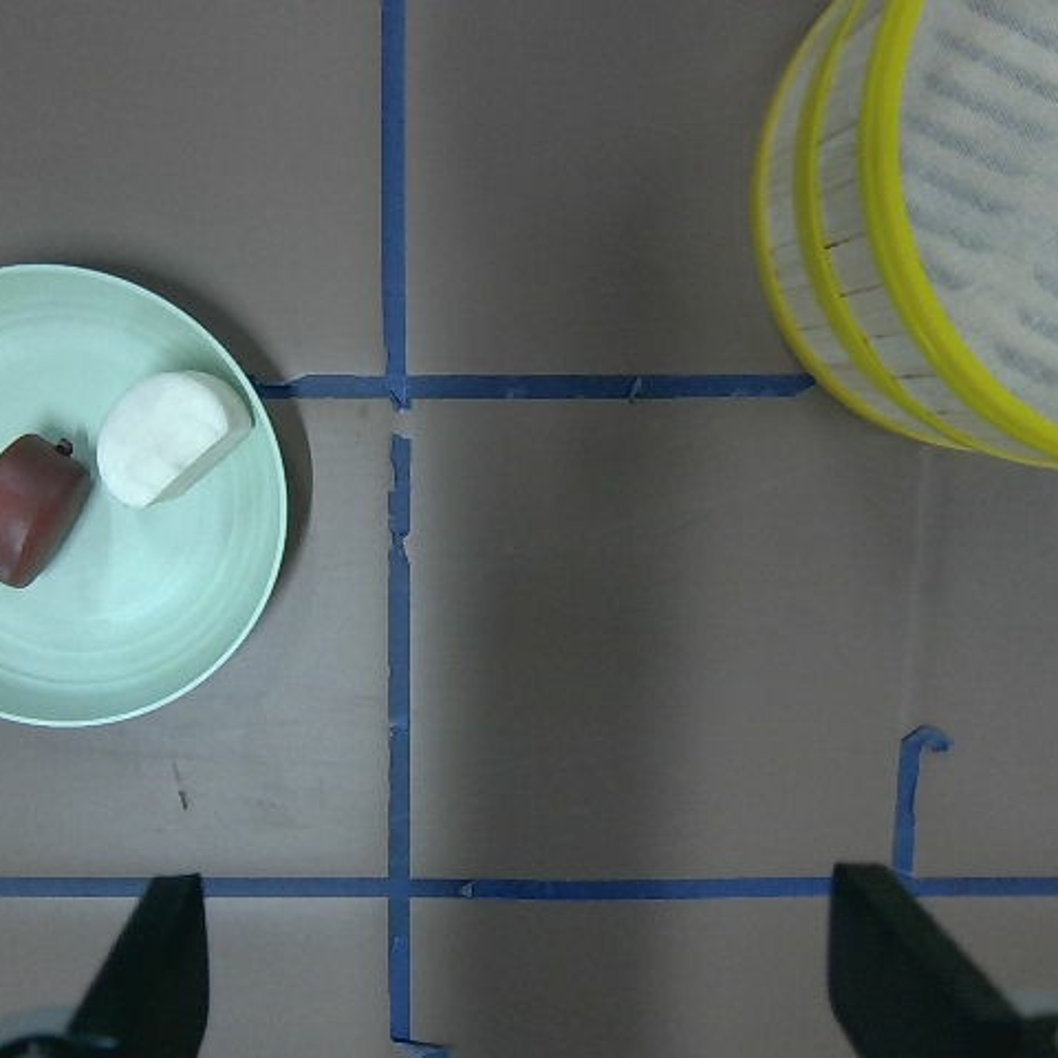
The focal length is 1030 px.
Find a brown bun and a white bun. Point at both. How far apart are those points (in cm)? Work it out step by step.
Brown bun: at (23, 510), depth: about 42.2 cm
White bun: at (173, 439), depth: about 41.5 cm
Difference across the image: about 6.9 cm
Depth difference = 42.2 - 41.5 = 0.7 cm
Distance = sqrt(difference across the image^2 + depth difference^2) = sqrt(6.9^2 + 0.7^2) = 6.9 cm
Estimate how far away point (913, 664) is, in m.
0.476
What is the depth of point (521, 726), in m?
0.485
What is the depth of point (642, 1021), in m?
0.509
